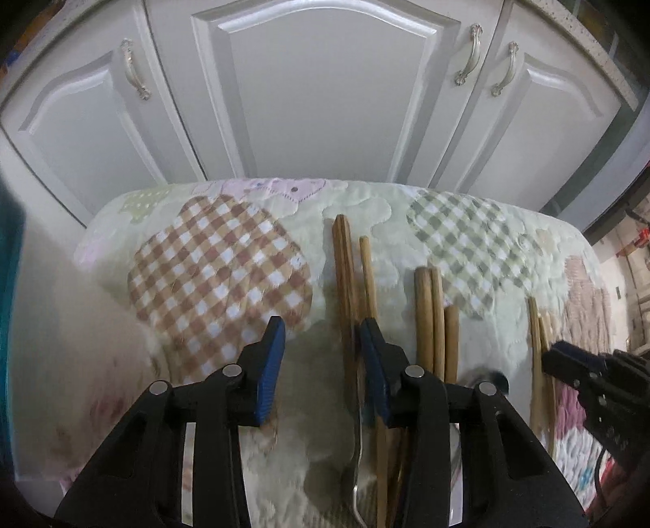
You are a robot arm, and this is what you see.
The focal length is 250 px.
Estimate the camera's range to the spot at column 309, row 388. Round it. Spell it out. Answer: Twelve centimetres
I'm trying to figure out if the spot at column 257, row 312 or the spot at column 386, row 122 is closer to the camera. Which? Answer: The spot at column 257, row 312
Which is closer to the camera if you compare the spot at column 282, row 104 and the spot at column 383, row 259? Answer: The spot at column 383, row 259
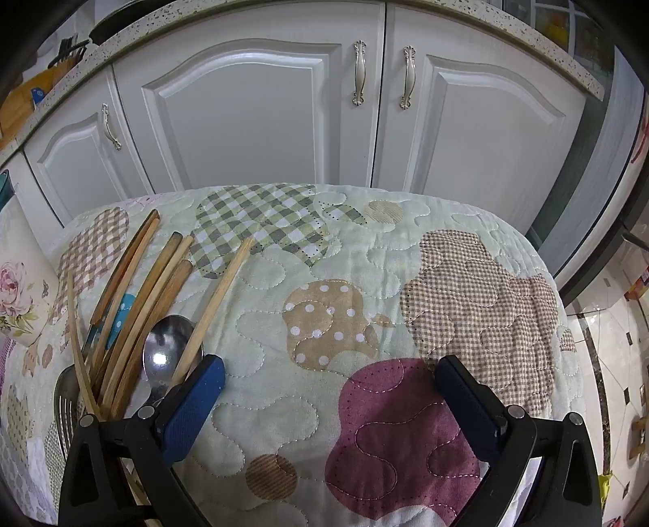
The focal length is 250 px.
Estimate the camera's range to the spot at column 190, row 418. Round it. Spell it out. Answer: Seven centimetres
I'm trying to figure out if the spot at column 501, row 131 or the spot at column 521, row 344 is closer to the camera. Which? Answer: The spot at column 521, row 344
Which is closer to the camera if you compare the spot at column 128, row 291 and the spot at column 164, row 214? Answer: The spot at column 128, row 291
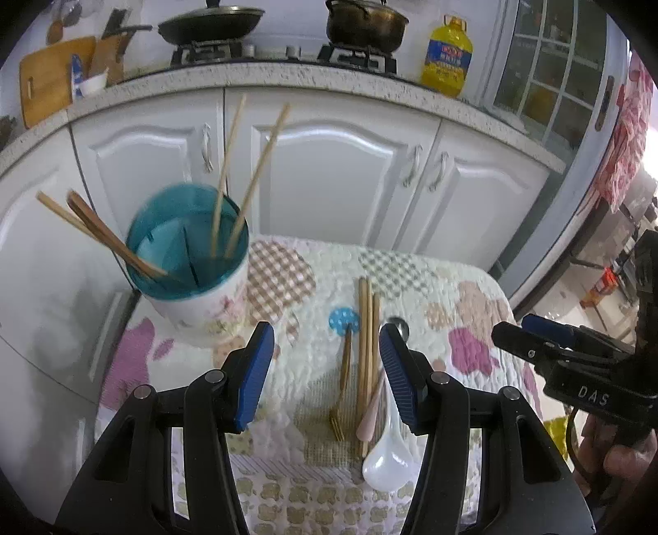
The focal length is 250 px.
Estimate the camera's range to the spot at column 308, row 100. Round it. Spell it out. Answer: Forty centimetres
I'm trying to figure out if the spot at column 226, row 329 or the spot at column 255, row 454 is closer to the camera. Which? Answer: The spot at column 255, row 454
Which is closer to the camera if you compare the spot at column 279, row 410 and the spot at column 383, row 92? Answer: The spot at column 279, row 410
